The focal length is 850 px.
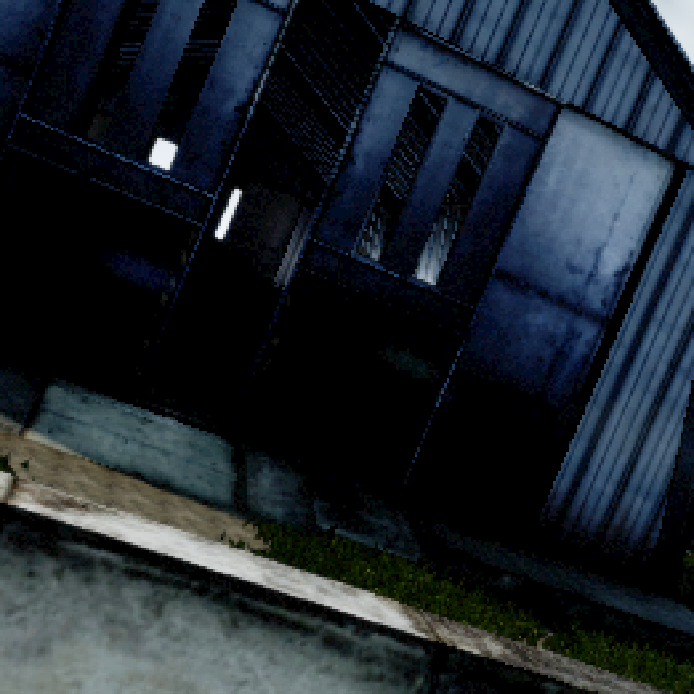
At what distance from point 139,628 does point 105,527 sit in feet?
0.88

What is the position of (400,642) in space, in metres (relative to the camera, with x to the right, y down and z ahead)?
(0.14, 0.78, 2.31)

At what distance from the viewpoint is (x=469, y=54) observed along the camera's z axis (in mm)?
20075

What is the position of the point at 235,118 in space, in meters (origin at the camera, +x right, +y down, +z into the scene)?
(-2.57, -5.21, 18.98)

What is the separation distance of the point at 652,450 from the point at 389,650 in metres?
22.4

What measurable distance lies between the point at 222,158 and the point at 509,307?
8001 mm

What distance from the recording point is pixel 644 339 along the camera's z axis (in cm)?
2264

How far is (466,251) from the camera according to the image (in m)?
20.9

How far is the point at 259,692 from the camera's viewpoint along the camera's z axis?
2231mm

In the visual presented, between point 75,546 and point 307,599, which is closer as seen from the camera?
point 75,546

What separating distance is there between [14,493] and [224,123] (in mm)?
17831

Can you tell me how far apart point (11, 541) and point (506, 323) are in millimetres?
20166

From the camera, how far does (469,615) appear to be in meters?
15.7

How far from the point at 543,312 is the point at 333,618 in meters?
20.2

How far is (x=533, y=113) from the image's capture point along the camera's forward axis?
20.8m

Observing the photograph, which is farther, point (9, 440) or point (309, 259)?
point (309, 259)

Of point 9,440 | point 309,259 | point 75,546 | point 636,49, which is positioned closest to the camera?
point 75,546

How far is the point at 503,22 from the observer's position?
20418mm

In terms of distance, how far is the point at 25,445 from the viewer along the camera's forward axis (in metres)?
15.3

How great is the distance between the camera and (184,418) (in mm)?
19851

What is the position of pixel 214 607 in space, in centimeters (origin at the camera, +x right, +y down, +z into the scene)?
(-34, 66, 216)

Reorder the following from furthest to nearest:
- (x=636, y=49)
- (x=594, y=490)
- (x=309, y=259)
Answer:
(x=594, y=490) > (x=636, y=49) > (x=309, y=259)
